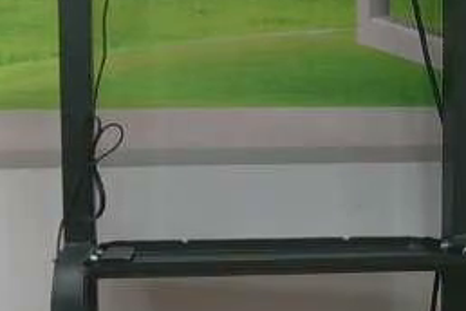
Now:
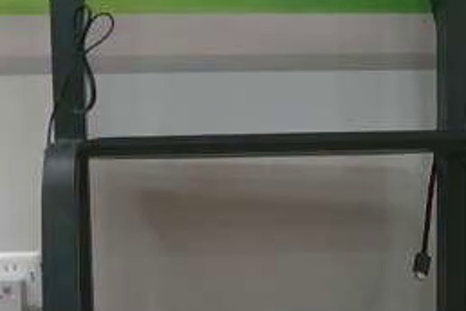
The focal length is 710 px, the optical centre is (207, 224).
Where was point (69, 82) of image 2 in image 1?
[79, 191]
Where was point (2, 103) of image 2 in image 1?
[13, 196]
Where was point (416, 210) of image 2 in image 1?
[421, 300]
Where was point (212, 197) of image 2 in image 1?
[218, 288]
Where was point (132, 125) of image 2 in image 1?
[141, 218]
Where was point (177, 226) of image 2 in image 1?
out of view
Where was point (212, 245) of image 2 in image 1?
out of view
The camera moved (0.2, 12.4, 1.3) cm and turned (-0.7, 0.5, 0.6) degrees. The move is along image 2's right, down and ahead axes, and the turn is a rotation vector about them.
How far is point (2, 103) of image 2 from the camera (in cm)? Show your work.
Same point in image 1: (13, 196)
Lens distortion: small
Corrected for the turn = (13, 196) rotated by (0.7, -0.5, -0.6) degrees = (6, 189)
Disparity in y = 189 - 103 = 86 px
Pixels from centre = 189 - 224 = -35 px
Depth = (focal length · move down - pixels from centre · move ahead) / disparity = (710 · 12.4 - (-35) · 1.3) / 86 = (8804 - (-45.5)) / 86 = 8849.5 / 86 = 102.9 cm
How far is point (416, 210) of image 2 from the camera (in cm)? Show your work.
Same point in image 1: (421, 300)
Lens distortion: small
Corrected for the turn = (421, 300) rotated by (0.7, -0.5, -0.6) degrees = (415, 289)
Disparity in y = 289 - 210 = 79 px
Pixels from centre = 289 - 224 = 65 px
Depth = (focal length · move down - pixels from centre · move ahead) / disparity = (710 · 12.4 - 65 · 1.3) / 79 = (8804 - 84.5) / 79 = 8719.5 / 79 = 110.4 cm
